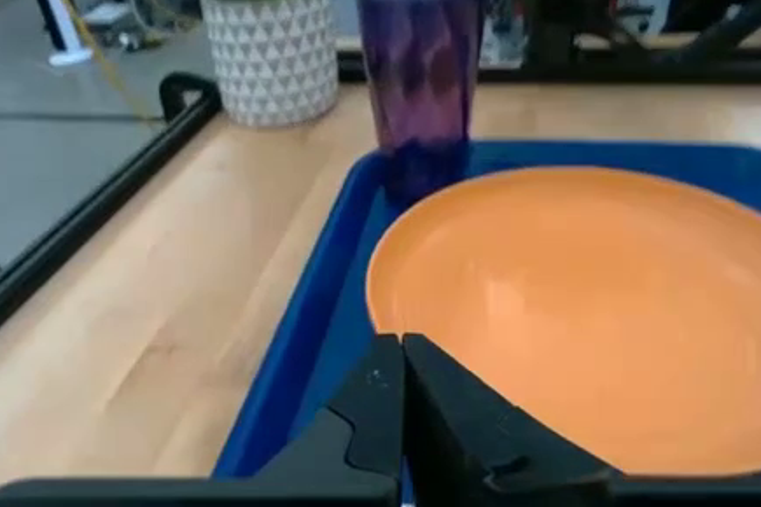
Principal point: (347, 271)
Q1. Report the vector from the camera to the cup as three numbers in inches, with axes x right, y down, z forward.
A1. (1.9, -6.7, 14.1)

